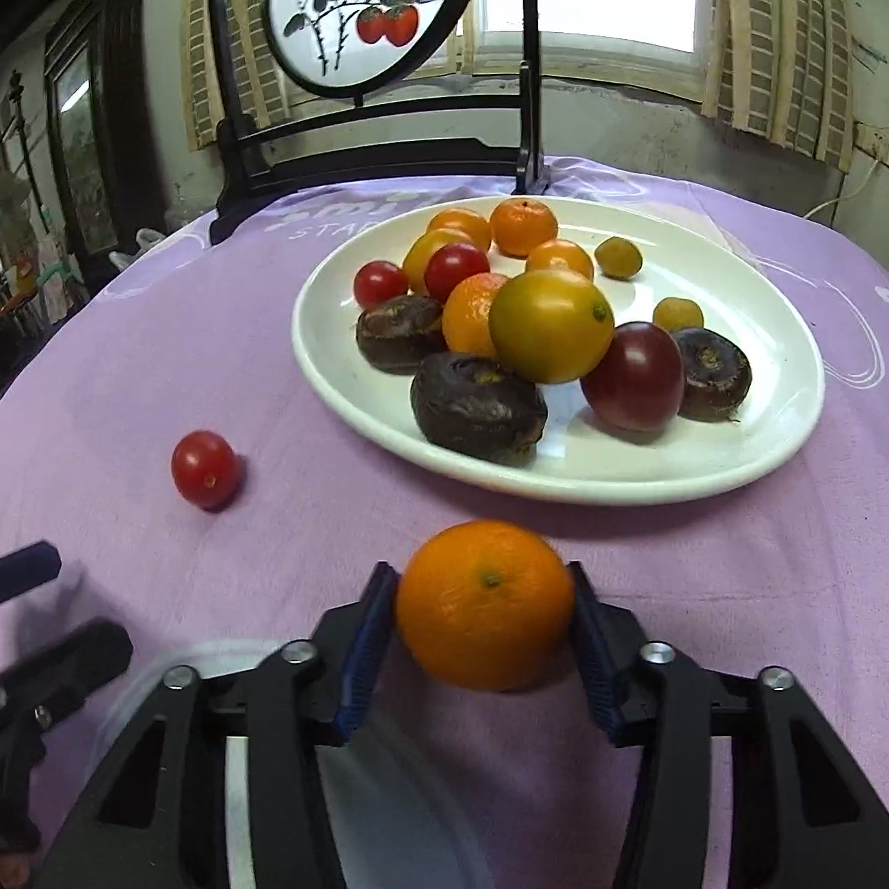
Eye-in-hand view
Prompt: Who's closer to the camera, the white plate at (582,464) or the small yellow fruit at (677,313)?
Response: The white plate

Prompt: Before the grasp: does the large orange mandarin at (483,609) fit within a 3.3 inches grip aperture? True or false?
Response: True

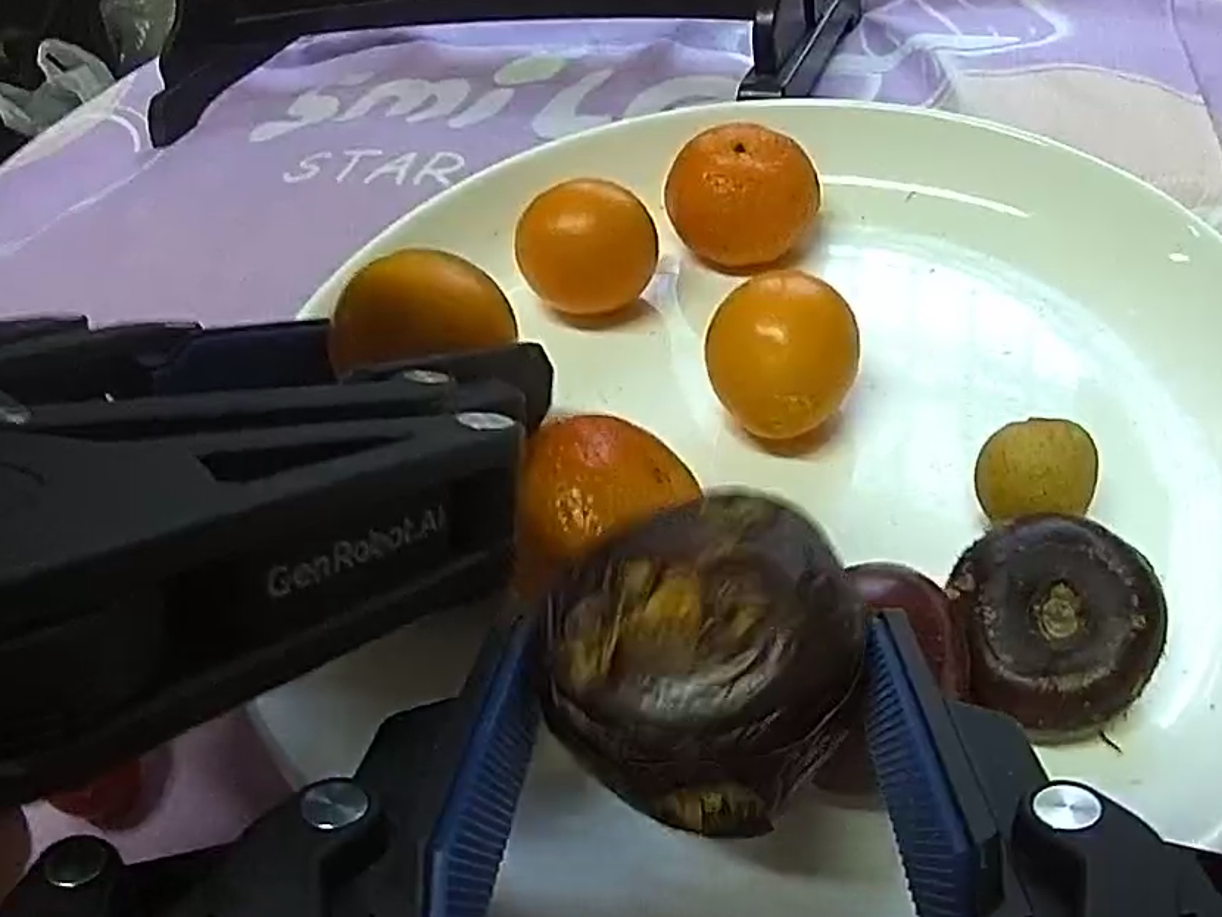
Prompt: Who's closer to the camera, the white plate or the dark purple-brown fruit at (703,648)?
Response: The dark purple-brown fruit

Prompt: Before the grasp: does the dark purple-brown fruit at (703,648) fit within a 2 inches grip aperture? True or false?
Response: True

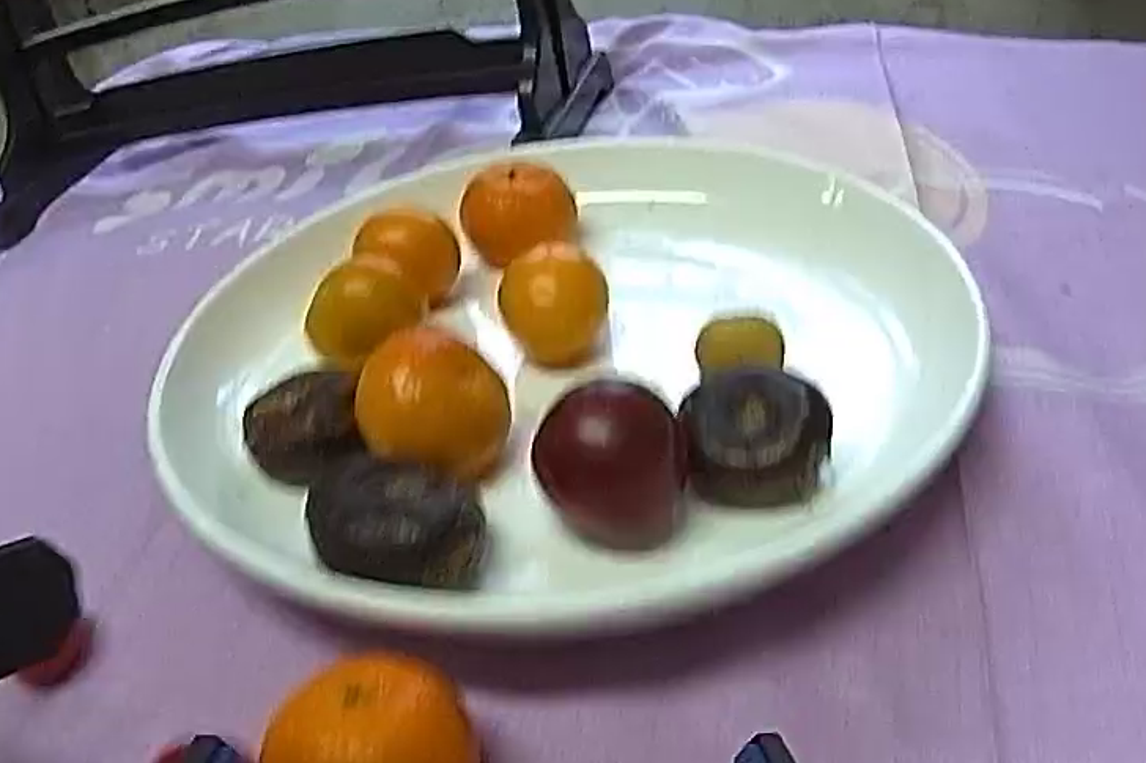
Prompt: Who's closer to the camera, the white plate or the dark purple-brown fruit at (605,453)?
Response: The dark purple-brown fruit

